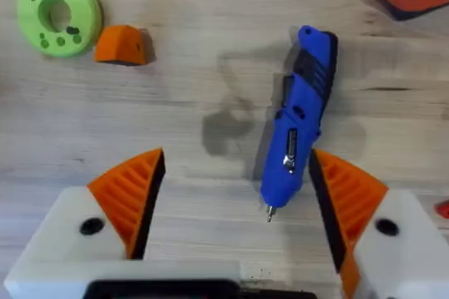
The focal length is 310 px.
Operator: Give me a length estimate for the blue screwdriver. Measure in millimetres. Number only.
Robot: 201
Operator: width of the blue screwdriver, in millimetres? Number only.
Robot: 52
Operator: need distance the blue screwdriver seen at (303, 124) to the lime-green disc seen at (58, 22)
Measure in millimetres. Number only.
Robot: 304
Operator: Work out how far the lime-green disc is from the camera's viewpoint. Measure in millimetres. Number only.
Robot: 354
